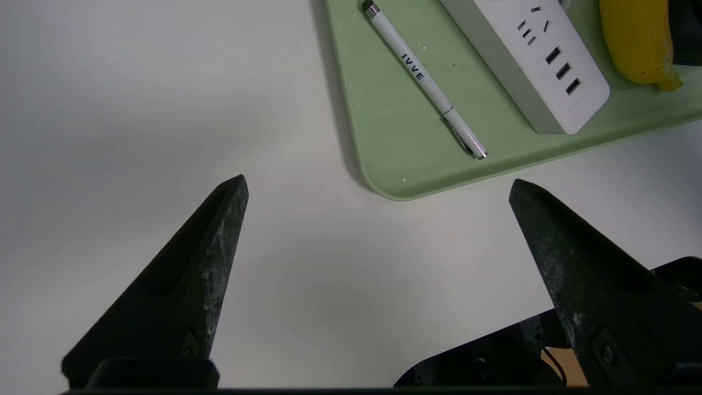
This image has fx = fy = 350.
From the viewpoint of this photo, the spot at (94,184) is 21 centimeters away.
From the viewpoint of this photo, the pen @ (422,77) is 24 centimeters away.
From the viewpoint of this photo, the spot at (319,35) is 23 centimeters away.
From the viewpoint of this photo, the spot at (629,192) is 33 centimeters away.
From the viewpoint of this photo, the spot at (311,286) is 26 centimeters away.
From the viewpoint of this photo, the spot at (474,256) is 29 centimeters away.
